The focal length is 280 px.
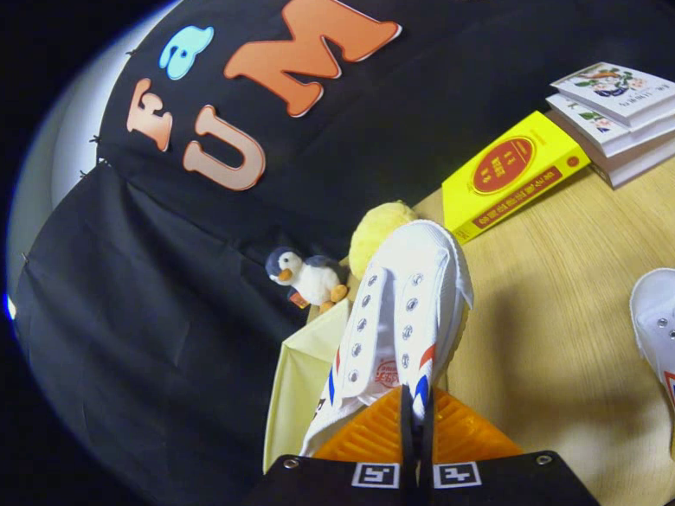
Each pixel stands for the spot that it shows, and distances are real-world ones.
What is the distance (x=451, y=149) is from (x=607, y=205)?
440 millimetres

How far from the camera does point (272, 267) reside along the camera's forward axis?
70.1 cm

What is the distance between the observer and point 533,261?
0.314m

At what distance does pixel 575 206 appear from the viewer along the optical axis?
295mm

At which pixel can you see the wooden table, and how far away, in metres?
(571,295), 0.236 metres

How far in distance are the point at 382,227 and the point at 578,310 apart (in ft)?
1.209

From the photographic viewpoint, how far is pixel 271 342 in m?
1.096

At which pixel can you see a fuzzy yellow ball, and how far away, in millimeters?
[375,232], 522 millimeters

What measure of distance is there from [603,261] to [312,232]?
2.848 ft

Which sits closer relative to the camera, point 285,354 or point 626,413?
point 626,413

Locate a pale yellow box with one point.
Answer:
(295, 381)

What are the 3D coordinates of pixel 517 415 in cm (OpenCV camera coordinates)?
(17.3, 19.7, 20.5)

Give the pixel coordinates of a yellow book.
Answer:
(511, 173)

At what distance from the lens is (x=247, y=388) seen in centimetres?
93.4

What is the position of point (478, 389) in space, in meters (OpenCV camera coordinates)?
(0.158, 0.188, 0.270)

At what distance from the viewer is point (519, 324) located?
0.278m

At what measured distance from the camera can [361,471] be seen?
5.9cm

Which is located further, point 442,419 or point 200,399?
point 200,399

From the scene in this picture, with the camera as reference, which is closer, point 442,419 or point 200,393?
point 442,419

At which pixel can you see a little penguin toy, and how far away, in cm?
(307, 277), 71.1 cm

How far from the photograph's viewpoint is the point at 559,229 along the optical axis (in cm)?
30.1

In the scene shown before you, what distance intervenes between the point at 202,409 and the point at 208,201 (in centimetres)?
85.2
